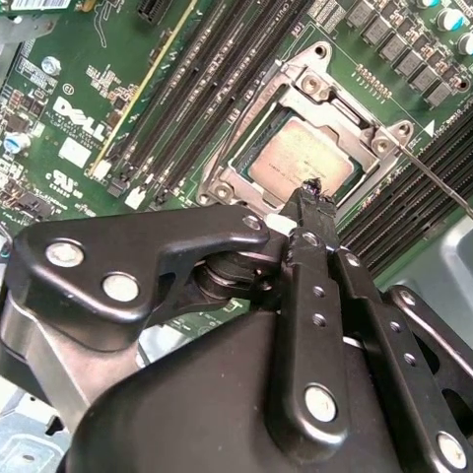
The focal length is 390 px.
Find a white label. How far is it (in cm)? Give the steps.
Pixel: (74, 152)
Edges: (62, 145), (87, 159)
Size in pixels = sqrt((87 - 62)^2 + (159 - 145)^2) = 29 px
Physical size: about 1.4 cm
Depth = focal length * physical size / size in pixels = 390 * 1.4 / 29 = 18.8 cm
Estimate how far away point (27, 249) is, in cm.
6.7
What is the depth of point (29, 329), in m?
0.07
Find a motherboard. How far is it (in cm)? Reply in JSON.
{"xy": [314, 83], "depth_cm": 17.7}
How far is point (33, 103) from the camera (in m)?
0.19
